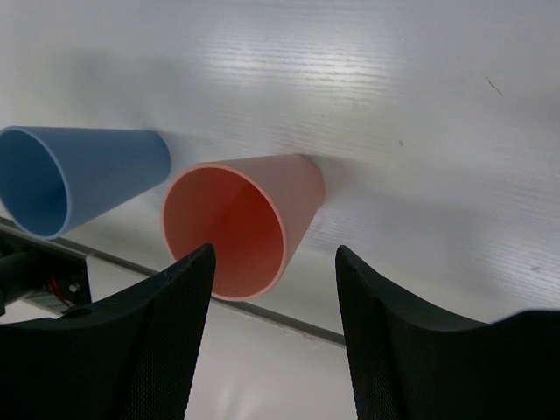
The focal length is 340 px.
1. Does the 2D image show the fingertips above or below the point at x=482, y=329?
above
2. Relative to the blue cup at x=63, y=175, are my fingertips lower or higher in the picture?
lower
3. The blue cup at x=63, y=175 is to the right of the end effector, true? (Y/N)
N
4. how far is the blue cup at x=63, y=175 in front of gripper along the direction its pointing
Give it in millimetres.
87
